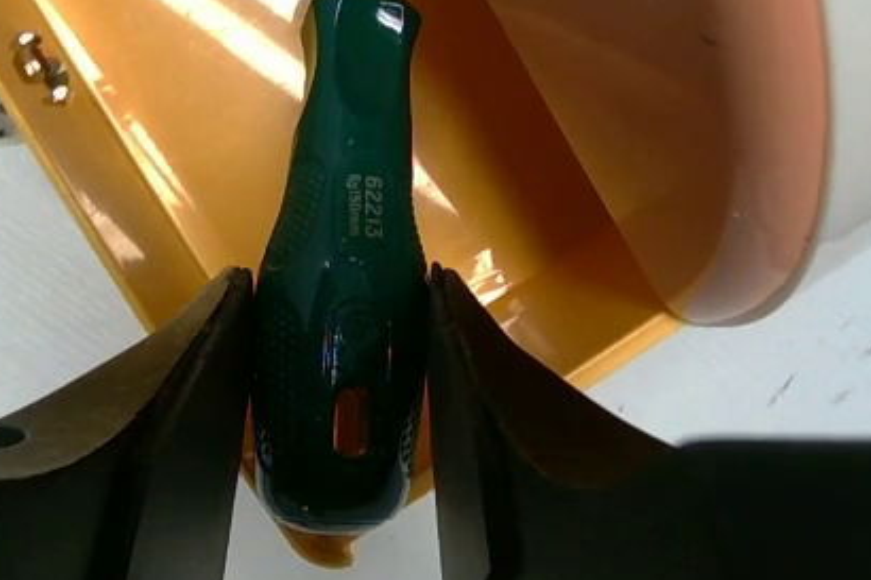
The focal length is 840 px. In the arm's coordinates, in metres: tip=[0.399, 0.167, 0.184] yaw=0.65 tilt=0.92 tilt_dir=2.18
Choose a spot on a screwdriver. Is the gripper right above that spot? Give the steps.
Screwdriver: pixel (340, 362)
Spot straight below the gripper: (341, 287)
Gap right in the picture ≈ 0.000 m
Gap up in the picture ≈ -0.010 m
Picture right, in the arm's axes = (cos(yaw), sin(yaw)) = (cos(0.65), sin(0.65)) = (0.796, 0.605)
Picture up, in the arm's axes = (-sin(yaw), cos(yaw)) = (-0.605, 0.796)
Move = gap right · picture right + gap up · picture up = 0.000 · (0.796, 0.605) + (-0.010) · (-0.605, 0.796) = (0.006, -0.008) m
Goal = tip + move = (0.399, 0.167) + (0.006, -0.008) = (0.405, 0.159) m
Length of the move = √(0.006² + (-0.008)²) = 0.010 m
Lined up (within 0.02 m)? 0.010 < 0.02, so yes
